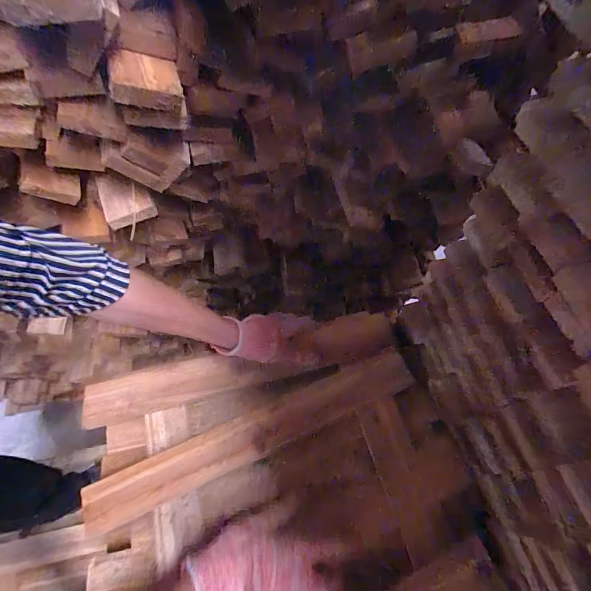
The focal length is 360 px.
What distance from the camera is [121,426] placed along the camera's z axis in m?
0.55

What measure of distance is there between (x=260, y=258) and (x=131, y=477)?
0.41 meters

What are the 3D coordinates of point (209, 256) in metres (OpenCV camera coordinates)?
(-0.164, -0.074, 0.691)

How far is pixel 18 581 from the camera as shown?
0.80m

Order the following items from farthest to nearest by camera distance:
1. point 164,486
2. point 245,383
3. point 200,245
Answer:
point 200,245, point 245,383, point 164,486

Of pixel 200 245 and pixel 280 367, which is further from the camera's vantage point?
pixel 200 245

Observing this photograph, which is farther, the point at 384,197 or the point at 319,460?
the point at 384,197

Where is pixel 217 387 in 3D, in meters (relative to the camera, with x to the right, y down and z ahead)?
(-0.119, 0.139, 0.544)

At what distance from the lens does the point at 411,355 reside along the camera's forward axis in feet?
1.80

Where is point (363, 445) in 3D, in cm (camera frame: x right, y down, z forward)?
(9.9, 21.7, 52.1)

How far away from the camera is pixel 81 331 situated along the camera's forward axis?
0.90 metres

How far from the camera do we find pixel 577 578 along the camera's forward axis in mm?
336

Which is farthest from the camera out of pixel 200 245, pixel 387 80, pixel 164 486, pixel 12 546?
pixel 12 546

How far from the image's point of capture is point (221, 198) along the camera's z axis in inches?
22.27

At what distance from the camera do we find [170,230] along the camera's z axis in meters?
0.62

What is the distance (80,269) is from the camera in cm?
31.6

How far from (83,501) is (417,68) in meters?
0.65

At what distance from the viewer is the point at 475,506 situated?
451 mm

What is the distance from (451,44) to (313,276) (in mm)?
447

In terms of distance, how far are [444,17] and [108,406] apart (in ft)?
2.03

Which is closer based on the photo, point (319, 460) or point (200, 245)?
point (319, 460)

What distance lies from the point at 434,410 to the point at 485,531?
0.15 m

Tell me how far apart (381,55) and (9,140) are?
1.309 ft
